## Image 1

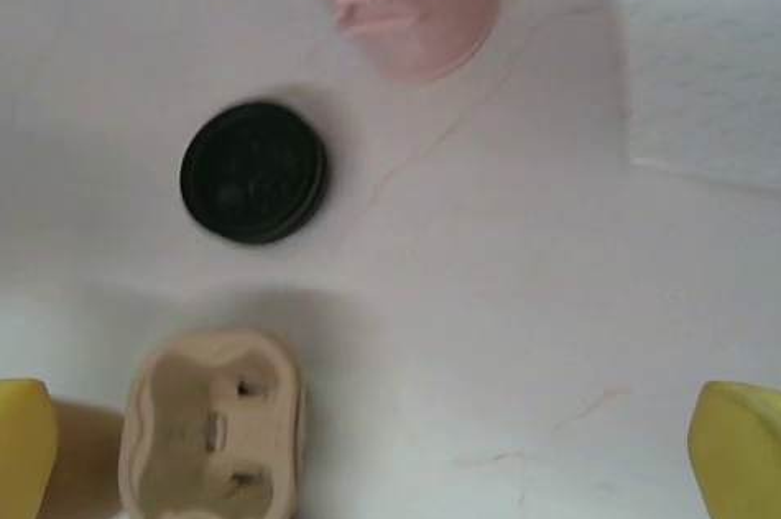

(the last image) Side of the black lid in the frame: left.
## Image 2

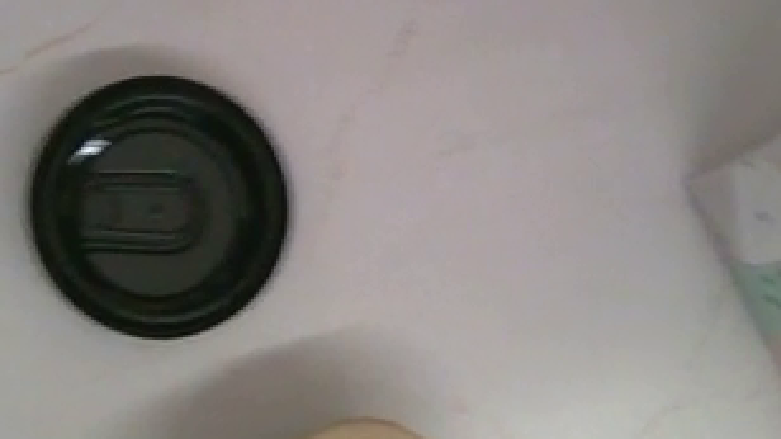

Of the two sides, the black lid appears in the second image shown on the left.
